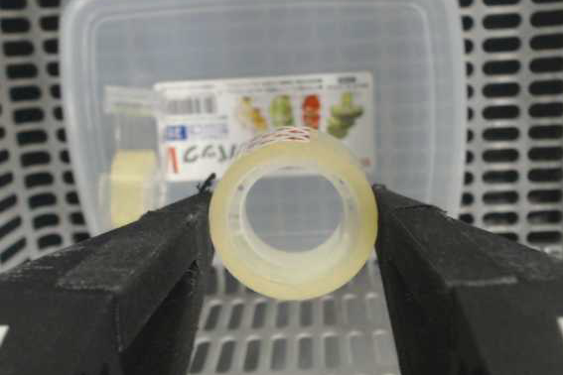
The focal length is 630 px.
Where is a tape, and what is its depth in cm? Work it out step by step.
Location: (256, 270)
Endpoints: (212, 242), (369, 187)
Apparent span = √((369 - 212)² + (242 - 187)²) = 166 px
True span ≈ 4.1 cm
Depth = focal length × true span / apparent span = 630 × 4.1 / 166 = 15.6 cm
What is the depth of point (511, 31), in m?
0.39
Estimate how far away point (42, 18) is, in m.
0.36
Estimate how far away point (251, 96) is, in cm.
32.7
